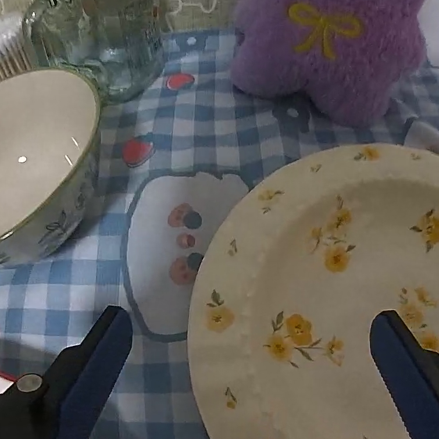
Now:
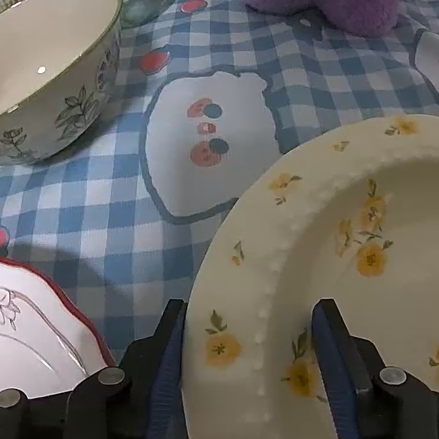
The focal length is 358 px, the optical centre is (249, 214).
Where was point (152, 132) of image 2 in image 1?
[133, 238]
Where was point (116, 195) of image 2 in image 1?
[99, 302]
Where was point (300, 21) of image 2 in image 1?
[288, 110]
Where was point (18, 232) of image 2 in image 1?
[7, 327]
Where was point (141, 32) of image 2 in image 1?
[125, 111]
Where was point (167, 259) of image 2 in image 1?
[147, 373]
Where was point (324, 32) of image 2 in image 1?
[311, 122]
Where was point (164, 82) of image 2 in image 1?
[147, 179]
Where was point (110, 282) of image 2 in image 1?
hidden
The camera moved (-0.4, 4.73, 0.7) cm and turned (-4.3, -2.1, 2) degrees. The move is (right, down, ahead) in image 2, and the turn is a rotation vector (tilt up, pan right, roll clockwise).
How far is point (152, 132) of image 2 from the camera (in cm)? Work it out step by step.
In image 1: (133, 238)
Lens distortion: too large to triangulate
Estimated depth: about 19.2 cm
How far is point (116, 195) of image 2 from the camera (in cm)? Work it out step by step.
In image 1: (99, 302)
Lens distortion: too large to triangulate
Estimated depth: about 17.5 cm
